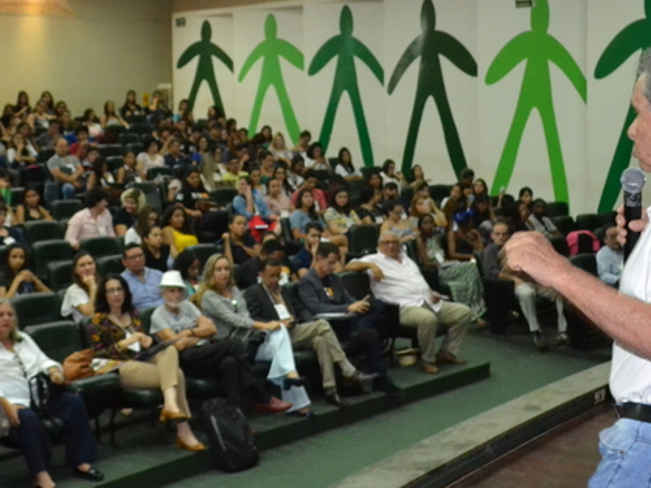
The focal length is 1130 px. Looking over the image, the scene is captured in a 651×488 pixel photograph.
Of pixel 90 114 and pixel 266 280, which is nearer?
pixel 266 280

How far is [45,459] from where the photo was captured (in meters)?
5.44

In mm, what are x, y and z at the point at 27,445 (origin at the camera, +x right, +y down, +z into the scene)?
(-1424, 959, 5402)

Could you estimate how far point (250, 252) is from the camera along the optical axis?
881cm

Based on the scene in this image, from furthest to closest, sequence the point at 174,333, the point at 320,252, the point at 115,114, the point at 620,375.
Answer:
1. the point at 115,114
2. the point at 320,252
3. the point at 174,333
4. the point at 620,375

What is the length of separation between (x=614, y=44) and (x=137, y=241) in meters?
7.27

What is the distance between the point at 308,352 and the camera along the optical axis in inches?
281

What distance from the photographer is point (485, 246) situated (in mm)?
10345

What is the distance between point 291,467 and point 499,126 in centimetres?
915

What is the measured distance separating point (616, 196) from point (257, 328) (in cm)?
787

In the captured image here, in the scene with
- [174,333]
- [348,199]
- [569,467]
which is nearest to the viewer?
[569,467]

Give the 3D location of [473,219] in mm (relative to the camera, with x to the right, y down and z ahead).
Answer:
(1456, -245, 11349)

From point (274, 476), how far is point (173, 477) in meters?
0.53

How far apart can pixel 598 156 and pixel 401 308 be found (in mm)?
6166

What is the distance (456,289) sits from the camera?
9594 millimetres

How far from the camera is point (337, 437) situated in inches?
265

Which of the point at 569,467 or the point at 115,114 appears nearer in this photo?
the point at 569,467

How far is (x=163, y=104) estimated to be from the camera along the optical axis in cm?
1901

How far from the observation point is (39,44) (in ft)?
58.9

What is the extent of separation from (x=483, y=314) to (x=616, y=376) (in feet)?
25.7

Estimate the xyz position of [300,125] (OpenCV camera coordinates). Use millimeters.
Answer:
(-385, -1830, 17365)

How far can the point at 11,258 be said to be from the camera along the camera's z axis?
7163 mm
